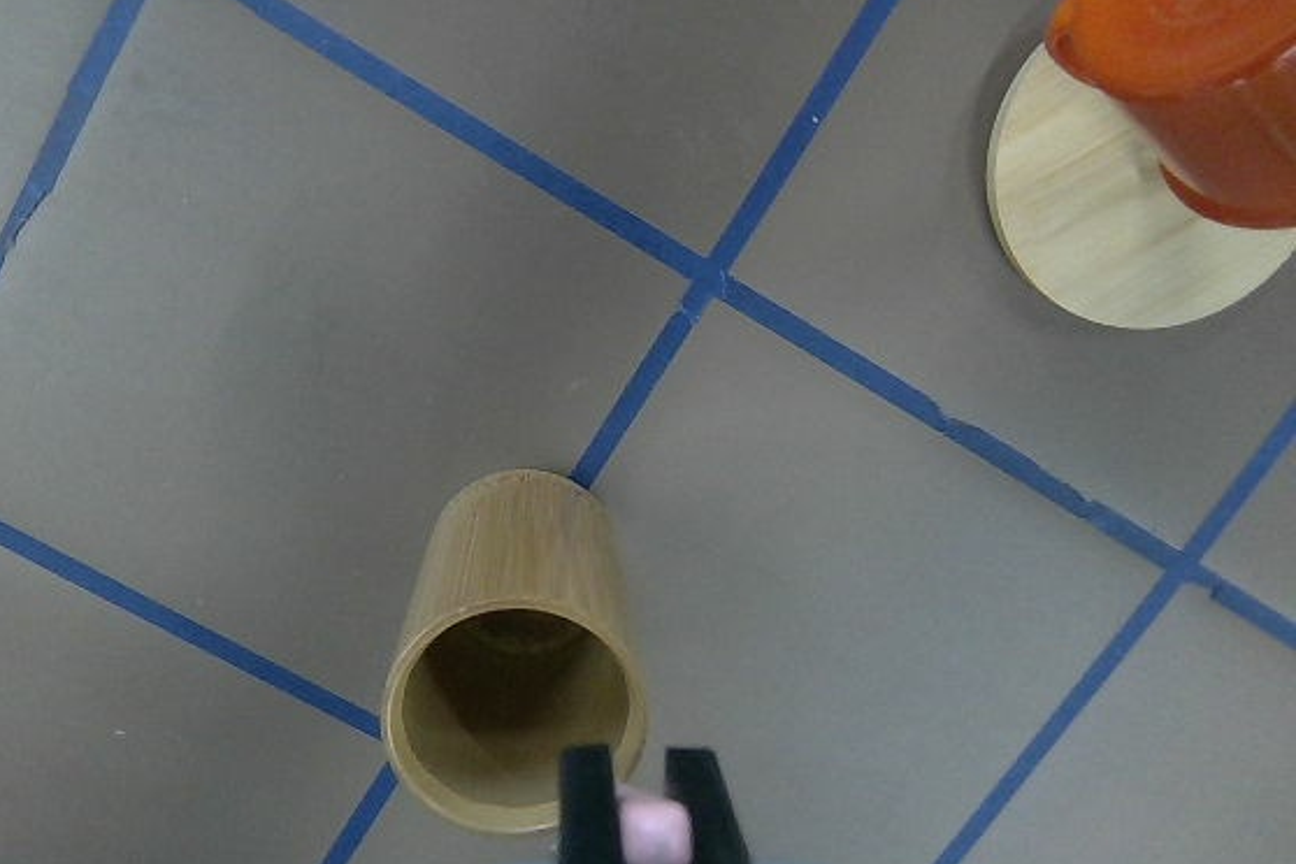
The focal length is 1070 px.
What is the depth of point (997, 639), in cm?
45.9
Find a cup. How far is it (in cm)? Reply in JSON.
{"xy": [514, 670], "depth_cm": 43.3}
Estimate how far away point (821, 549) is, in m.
0.448
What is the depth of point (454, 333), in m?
0.425
